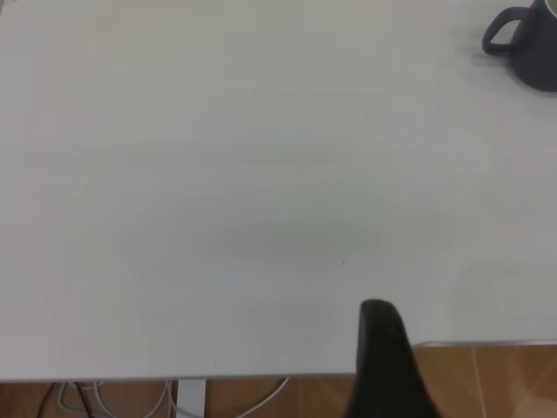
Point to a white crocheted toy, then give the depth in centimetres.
This photo doesn't show any white crocheted toy.

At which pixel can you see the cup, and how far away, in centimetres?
<532, 48>, 54.1 centimeters

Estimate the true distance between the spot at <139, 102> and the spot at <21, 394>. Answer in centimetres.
32.2 centimeters

